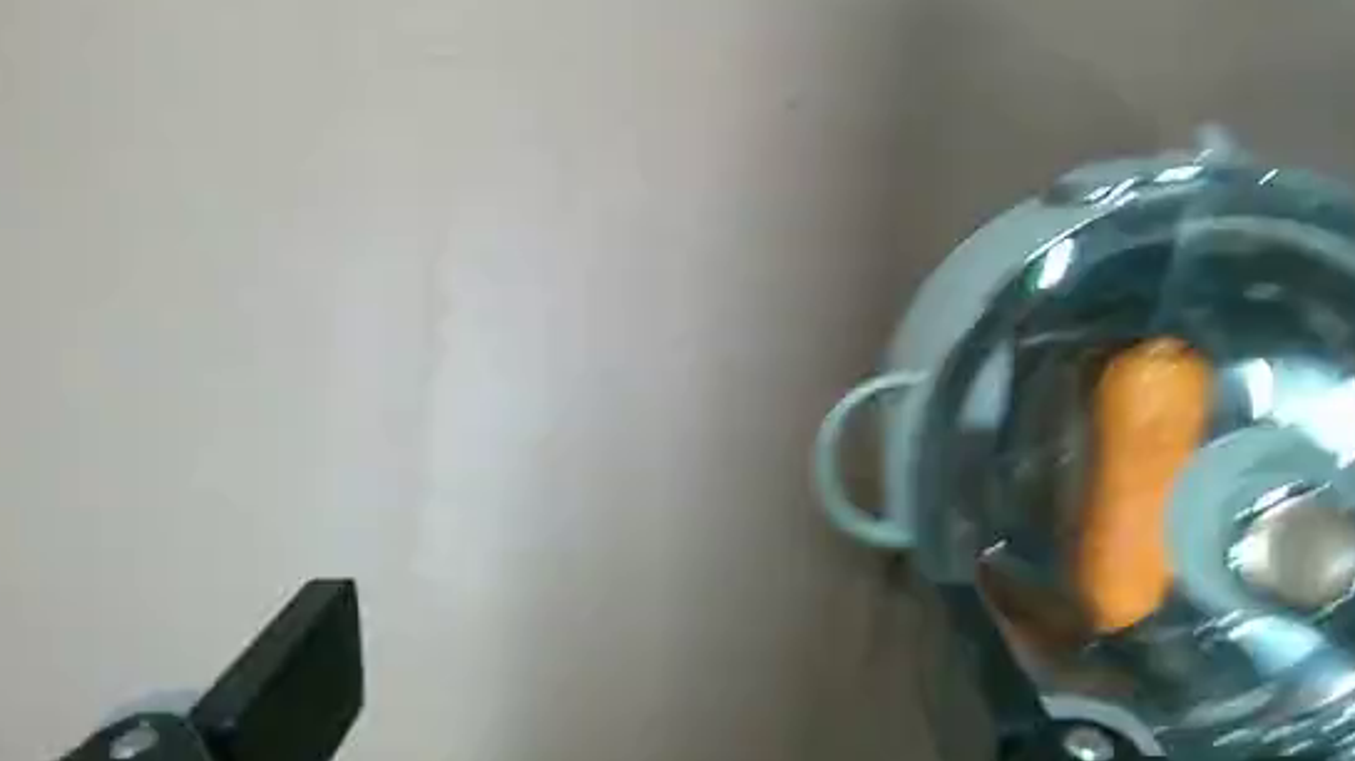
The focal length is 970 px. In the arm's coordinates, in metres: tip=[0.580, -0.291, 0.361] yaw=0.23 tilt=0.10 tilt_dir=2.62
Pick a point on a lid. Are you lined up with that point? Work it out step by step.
Lid: pixel (1234, 660)
Where the gripper would land: (747, 339)
Offset right in the image ≈ 0.219 m
Offset up in the image ≈ -0.131 m
Image right, in the arm's axes = (cos(yaw), sin(yaw)) = (cos(0.23), sin(0.23)) = (0.974, 0.228)
Image up, in the arm's axes = (-sin(yaw), cos(yaw)) = (-0.228, 0.974)
Move = offset right * image right + offset up * image up = 0.219 * (0.974, 0.228) + (-0.131) * (-0.228, 0.974) = (0.243, -0.078) m
Goal = tip + move = (0.580, -0.291) + (0.243, -0.078) = (0.823, -0.369) m
Length of the move = sqrt(0.243^2 + (-0.078)^2) = 0.255 m
Lined up (within 0.02 m)? 0.255 >= 0.02, so no
